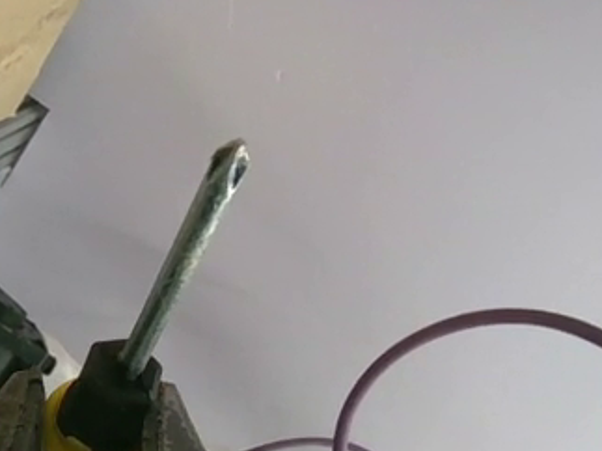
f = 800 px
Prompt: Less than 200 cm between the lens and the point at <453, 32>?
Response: Yes

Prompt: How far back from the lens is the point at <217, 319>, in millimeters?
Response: 806 mm

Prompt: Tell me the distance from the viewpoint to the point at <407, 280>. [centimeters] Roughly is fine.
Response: 78 cm

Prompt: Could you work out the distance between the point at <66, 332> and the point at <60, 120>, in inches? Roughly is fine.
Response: 9 in

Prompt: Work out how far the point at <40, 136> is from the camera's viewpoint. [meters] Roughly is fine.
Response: 0.76 m

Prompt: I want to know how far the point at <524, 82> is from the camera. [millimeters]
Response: 715 mm

